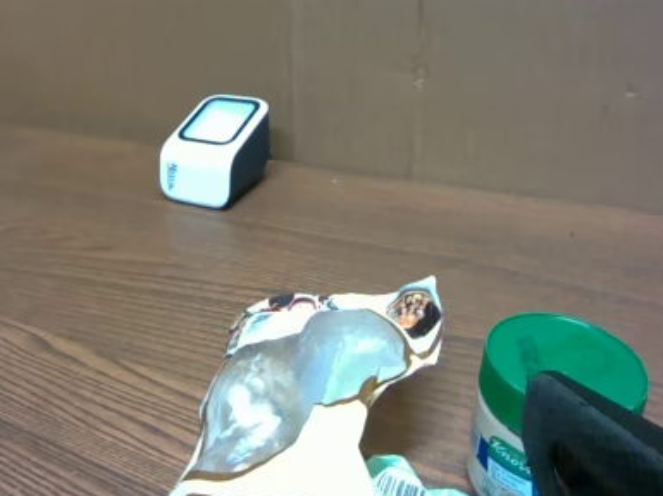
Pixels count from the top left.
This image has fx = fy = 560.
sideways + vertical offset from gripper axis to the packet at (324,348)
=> Go 3.5 cm to the right and 12.7 cm down.
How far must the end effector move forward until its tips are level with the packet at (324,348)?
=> Estimated 16.3 cm.
